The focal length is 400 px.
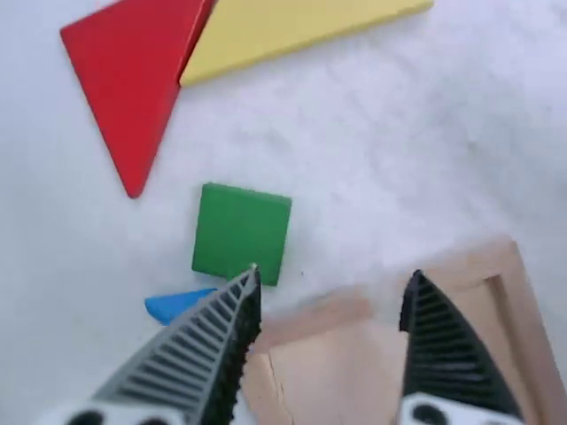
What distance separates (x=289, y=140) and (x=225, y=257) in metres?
0.054

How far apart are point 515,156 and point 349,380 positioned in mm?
114

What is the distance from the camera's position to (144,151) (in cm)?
16.0

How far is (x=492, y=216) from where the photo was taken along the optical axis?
0.161m

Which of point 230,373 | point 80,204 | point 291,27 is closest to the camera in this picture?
point 230,373

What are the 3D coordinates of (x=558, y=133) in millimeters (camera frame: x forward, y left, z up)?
(155, -106, 31)

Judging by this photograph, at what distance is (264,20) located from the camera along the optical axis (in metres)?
0.151

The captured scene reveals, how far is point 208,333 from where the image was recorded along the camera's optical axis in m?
0.097

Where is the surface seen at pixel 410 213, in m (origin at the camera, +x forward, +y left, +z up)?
(0.163, -0.052, 0.000)

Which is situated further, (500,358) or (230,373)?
(500,358)

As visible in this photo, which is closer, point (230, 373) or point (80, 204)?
point (230, 373)

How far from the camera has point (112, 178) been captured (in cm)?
17.0

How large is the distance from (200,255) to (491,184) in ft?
0.392

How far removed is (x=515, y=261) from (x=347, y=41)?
0.362 ft

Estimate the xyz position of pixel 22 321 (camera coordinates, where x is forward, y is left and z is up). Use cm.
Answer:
(18.2, 11.8, -4.9)

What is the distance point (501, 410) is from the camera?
77 millimetres

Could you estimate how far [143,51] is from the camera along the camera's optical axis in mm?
154

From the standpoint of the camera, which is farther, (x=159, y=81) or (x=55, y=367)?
(x=55, y=367)

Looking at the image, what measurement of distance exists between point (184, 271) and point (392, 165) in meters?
0.098

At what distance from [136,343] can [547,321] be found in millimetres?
175

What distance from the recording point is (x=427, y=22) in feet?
0.504

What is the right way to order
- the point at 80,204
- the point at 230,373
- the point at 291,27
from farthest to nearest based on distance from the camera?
the point at 80,204, the point at 291,27, the point at 230,373

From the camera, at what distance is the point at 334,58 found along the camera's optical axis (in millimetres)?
158
